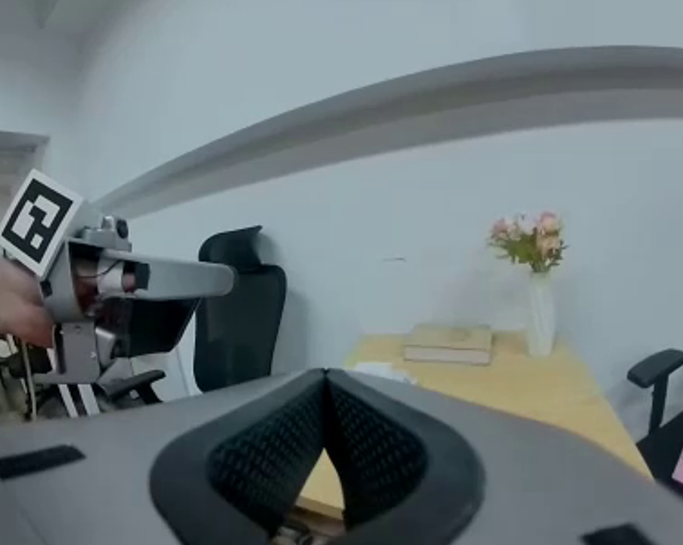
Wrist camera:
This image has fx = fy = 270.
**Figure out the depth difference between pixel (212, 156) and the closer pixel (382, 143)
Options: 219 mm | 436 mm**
219 mm

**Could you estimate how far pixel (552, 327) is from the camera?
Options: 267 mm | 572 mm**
572 mm

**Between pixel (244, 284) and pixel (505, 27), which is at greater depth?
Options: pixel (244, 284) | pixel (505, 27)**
pixel (244, 284)

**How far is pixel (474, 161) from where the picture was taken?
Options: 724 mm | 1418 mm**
724 mm

